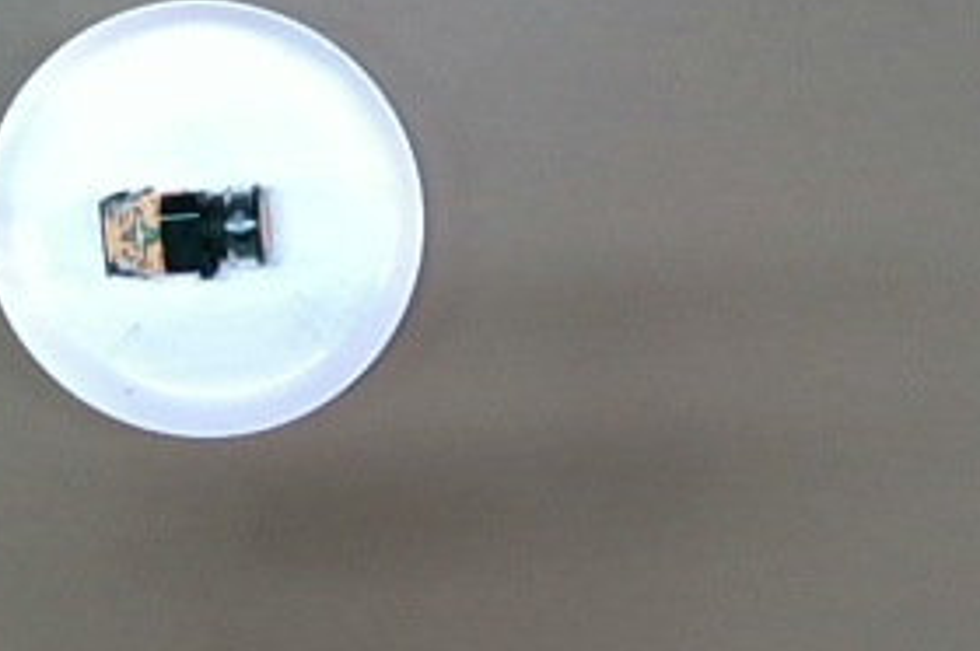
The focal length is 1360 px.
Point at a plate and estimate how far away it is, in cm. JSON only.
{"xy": [180, 96], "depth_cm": 57.9}
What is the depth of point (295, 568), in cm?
61.2
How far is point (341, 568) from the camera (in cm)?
61.3
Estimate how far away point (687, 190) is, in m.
0.594
